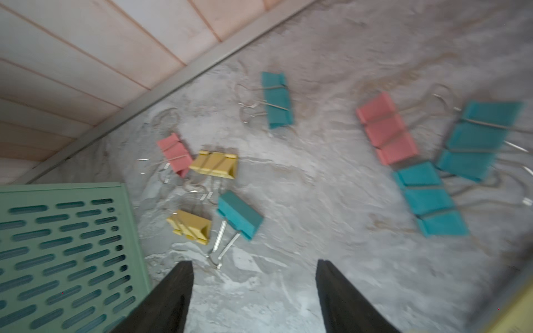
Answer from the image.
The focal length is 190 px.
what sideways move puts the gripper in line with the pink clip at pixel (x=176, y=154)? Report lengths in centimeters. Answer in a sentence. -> Taken left-right from the claw, the pink clip at pixel (x=176, y=154) is located 10.1 cm to the left.
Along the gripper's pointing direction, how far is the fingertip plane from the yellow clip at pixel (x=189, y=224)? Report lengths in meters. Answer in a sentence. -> The fingertips would draw level with the yellow clip at pixel (x=189, y=224) after a forward move of 0.097 m.
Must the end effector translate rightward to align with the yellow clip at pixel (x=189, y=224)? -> no
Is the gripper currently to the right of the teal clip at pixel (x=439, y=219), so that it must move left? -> no
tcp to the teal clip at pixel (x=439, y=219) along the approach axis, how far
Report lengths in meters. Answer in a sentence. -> Counting only the direction the gripper points, the teal clip at pixel (x=439, y=219) is ahead of the jaw tips by 0.045 m.
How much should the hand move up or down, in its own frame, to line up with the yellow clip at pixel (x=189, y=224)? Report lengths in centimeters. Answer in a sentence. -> In the gripper frame, the vertical correction needed to align with the yellow clip at pixel (x=189, y=224) is 6.4 cm down.
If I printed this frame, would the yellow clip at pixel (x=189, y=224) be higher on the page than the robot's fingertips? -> Yes.
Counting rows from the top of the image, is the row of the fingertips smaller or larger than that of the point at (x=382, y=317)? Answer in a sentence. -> The row number is smaller for the fingertips.
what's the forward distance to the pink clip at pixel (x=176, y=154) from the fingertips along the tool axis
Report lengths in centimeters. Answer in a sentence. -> Measured along the approach axis, the fingertips are short of the pink clip at pixel (x=176, y=154) by 14.9 cm.
